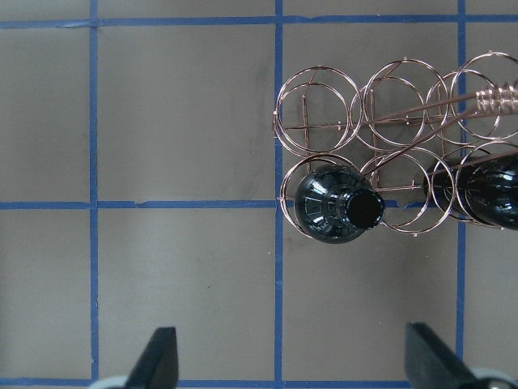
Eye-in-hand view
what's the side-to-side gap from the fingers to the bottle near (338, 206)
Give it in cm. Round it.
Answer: right 4 cm
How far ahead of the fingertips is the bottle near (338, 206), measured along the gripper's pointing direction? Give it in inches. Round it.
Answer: approximately 4 in
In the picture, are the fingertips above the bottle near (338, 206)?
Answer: no
